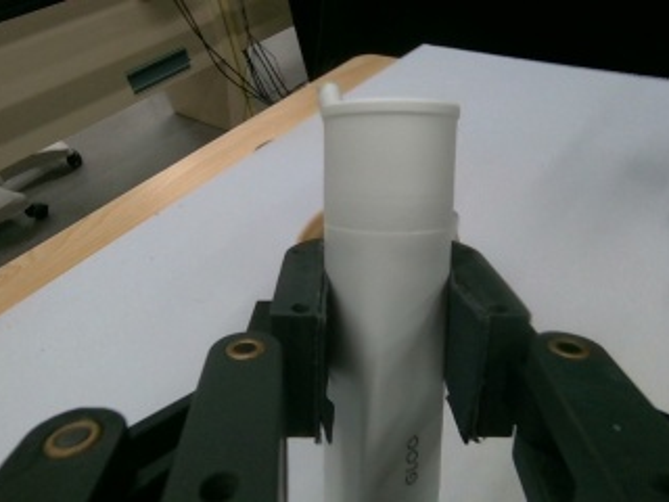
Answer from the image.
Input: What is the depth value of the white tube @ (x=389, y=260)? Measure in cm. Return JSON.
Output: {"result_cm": 8.4}
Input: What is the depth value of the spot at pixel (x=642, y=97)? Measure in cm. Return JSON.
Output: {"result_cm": 41.3}
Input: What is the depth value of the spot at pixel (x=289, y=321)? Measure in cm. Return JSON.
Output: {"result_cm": 7.4}
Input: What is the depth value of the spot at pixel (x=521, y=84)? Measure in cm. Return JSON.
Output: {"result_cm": 46.7}
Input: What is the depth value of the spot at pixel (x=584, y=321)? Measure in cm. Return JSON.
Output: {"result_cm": 24.9}
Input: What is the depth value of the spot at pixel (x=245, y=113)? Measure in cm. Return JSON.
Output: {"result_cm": 170.0}
